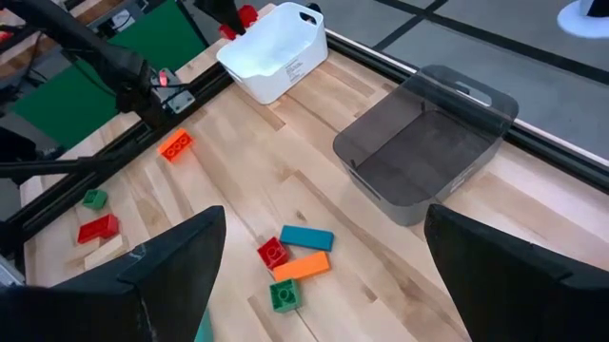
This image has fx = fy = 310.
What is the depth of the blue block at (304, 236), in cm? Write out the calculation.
Real span ≈ 7.3 cm
Endpoints: (281, 232), (332, 242)
Apparent span = √((332 − 281)² + (242 − 232)²) = 52 px
Depth = focal length × real span ÷ apparent span = 310 × 7.3 ÷ 52 = 43.5 cm
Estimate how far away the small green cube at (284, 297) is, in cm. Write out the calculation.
Real span ≈ 3.4 cm
Endpoints: (281, 282), (288, 310)
Apparent span = √((288 − 281)² + (310 − 282)²) = 29 px
Depth = focal length × real span ÷ apparent span = 310 × 3.4 ÷ 29 = 36.3 cm
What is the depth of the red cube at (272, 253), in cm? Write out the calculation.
Real span ≈ 3.7 cm
Endpoints: (265, 243), (281, 265)
Apparent span = √((281 − 265)² + (265 − 243)²) = 27 px
Depth = focal length × real span ÷ apparent span = 310 × 3.7 ÷ 27 = 42.5 cm
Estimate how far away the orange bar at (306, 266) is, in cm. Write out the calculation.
Real span ≈ 7.2 cm
Endpoints: (275, 277), (327, 259)
Apparent span = √((327 − 275)² + (277 − 259)²) = 55 px
Depth = focal length × real span ÷ apparent span = 310 × 7.2 ÷ 55 = 40.6 cm
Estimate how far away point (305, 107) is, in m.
0.571
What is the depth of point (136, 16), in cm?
137.2
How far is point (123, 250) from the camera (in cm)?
52.2
